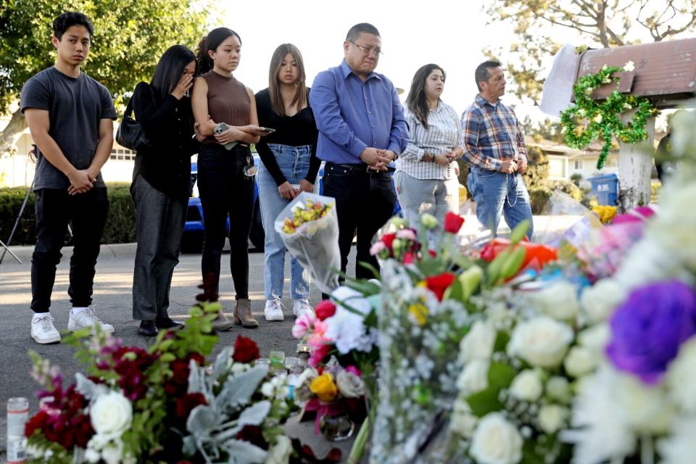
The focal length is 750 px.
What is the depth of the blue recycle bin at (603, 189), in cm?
654.7
